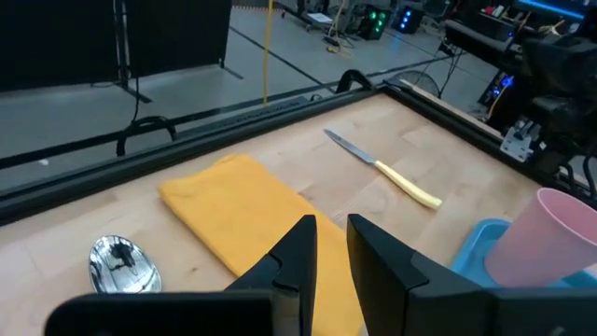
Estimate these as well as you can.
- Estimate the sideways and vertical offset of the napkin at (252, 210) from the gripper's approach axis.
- 0.063 metres left, 0.095 metres down
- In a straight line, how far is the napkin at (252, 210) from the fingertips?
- Roughly 0.225 metres
